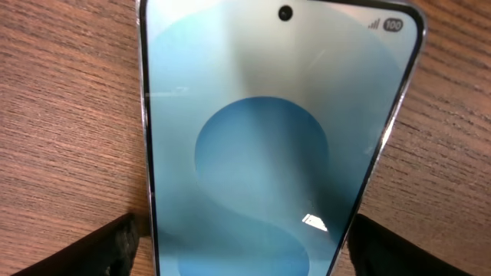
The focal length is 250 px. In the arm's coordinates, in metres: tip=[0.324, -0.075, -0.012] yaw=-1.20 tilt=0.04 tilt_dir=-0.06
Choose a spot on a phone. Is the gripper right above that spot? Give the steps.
Phone: pixel (275, 75)
Going straight down, the gripper lands at: (243, 226)
Error right in the image: about 0.009 m
Error up in the image: about 0.058 m
Image right, in the arm's axes = (cos(yaw), sin(yaw)) = (cos(-1.20), sin(-1.20)) = (0.362, -0.932)
Image up, in the arm's axes = (-sin(yaw), cos(yaw)) = (0.932, 0.362)
Move = error right * image right + error up * image up = 0.009 * (0.362, -0.932) + 0.058 * (0.932, 0.362) = (0.057, 0.013) m
Goal = tip + move = (0.324, -0.075) + (0.057, 0.013) = (0.381, -0.062) m
Length of the move = sqrt(0.057^2 + 0.013^2) = 0.058 m
Lined up (within 0.02 m)? 0.058 >= 0.02, so no
